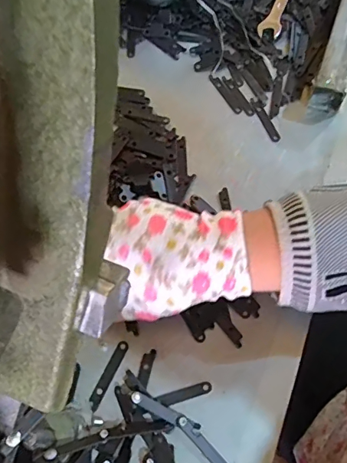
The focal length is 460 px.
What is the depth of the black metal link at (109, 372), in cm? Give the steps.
Edge pixels: (125, 341), (91, 408)
Actual size ≈ 5.8 cm
Size in pixels = √((125 - 91)² + (408 - 341)²) = 75 px
Distance from the camera = focal length × actual size / size in pixels = 460 × 5.8 / 75 = 35.6 cm
